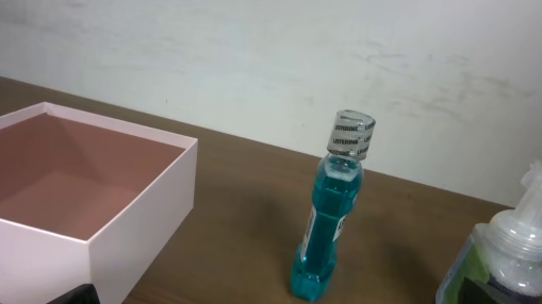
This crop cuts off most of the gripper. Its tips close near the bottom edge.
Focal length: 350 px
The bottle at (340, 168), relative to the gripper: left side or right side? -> Right, that's it.
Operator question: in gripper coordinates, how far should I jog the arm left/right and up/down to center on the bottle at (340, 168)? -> It's 56 mm right and 36 mm down in the gripper's frame.
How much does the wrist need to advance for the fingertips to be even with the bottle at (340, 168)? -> Still 178 mm.
